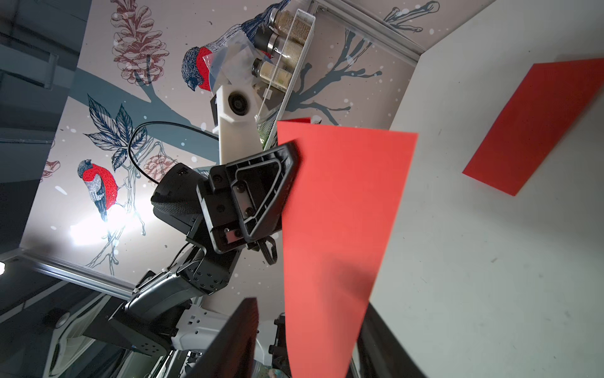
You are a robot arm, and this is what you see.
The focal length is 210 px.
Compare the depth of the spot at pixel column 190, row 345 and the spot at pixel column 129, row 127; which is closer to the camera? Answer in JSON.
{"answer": "spot at pixel column 190, row 345"}

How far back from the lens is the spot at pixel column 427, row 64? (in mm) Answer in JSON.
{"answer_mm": 574}

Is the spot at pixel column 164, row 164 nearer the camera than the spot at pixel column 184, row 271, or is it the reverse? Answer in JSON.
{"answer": "spot at pixel column 184, row 271"}

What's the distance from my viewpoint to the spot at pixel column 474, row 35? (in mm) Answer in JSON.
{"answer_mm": 431}

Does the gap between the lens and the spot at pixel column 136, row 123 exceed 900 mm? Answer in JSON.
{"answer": false}

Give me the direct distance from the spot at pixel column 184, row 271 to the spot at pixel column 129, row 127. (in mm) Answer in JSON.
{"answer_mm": 603}

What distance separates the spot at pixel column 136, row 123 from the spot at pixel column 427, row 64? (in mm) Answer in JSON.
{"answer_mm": 877}

